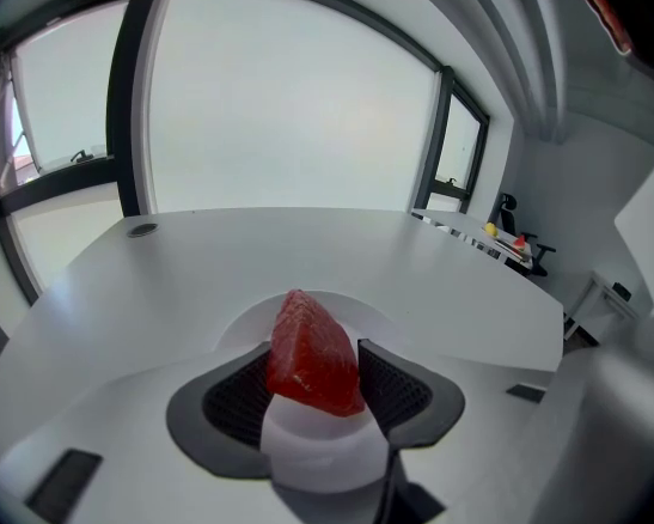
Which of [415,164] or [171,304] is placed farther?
[415,164]

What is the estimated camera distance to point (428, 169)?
1.091 metres

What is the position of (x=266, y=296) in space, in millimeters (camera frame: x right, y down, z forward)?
(-68, 39, 194)

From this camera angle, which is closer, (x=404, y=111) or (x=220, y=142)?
(x=220, y=142)

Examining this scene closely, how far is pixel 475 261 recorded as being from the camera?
37.5 centimetres

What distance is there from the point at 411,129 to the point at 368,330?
125.9cm

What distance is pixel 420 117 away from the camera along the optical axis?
35.29 inches

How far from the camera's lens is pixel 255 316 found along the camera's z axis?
0.491 ft

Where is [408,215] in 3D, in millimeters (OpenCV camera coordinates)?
(297, -166, 615)

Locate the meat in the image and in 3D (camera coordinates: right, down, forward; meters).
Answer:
(310, 353), at (-0.007, 0.041, 0.077)

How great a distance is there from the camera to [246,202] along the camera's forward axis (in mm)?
716

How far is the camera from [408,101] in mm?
797

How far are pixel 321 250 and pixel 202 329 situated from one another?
0.208m

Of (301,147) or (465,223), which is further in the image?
(465,223)

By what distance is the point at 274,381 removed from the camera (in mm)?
72

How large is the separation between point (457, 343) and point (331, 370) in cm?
18.0

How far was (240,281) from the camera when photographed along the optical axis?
0.670 ft

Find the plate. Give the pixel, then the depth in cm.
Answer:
(238, 322), 14.0 cm

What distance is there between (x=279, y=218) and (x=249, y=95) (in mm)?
571
